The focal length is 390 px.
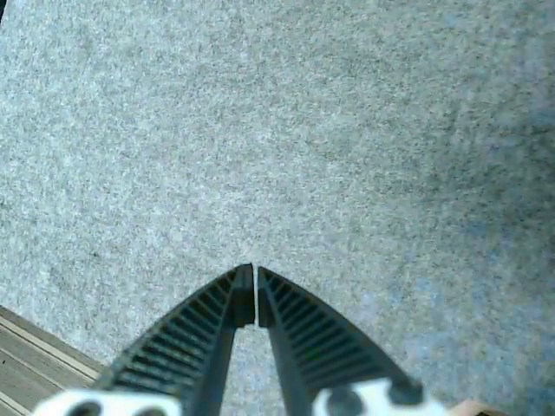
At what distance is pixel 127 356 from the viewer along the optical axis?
3.49 inches

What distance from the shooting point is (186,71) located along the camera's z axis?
0.915 feet

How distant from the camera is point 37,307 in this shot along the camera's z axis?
12.85 inches

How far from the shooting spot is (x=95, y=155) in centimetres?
30.7

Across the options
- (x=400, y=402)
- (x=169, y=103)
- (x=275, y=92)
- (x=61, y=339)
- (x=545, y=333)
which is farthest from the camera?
(x=61, y=339)

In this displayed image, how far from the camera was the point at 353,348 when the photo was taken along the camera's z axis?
0.089m

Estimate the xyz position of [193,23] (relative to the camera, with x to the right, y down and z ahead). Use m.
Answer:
(-0.058, -0.130, 0.277)

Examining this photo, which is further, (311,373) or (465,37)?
(465,37)

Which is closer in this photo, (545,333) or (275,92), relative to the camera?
(545,333)

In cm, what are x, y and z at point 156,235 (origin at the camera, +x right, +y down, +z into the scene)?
(-8.8, 1.9, 28.8)

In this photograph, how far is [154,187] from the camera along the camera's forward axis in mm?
289

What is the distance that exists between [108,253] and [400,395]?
275 mm

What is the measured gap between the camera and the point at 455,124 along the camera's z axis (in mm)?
222

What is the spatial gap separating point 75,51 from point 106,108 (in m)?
0.058

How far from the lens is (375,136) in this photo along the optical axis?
0.775 ft

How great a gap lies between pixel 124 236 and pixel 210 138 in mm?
101

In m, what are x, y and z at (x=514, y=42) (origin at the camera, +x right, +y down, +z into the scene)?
(0.129, -0.090, 0.212)

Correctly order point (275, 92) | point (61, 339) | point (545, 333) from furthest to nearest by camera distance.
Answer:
point (61, 339) → point (275, 92) → point (545, 333)

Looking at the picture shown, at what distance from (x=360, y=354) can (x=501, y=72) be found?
19.6 centimetres

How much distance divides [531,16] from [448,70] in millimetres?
49

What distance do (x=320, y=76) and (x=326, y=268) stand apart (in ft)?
0.397

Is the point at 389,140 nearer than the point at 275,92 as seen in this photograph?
Yes

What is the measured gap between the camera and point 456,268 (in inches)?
8.71
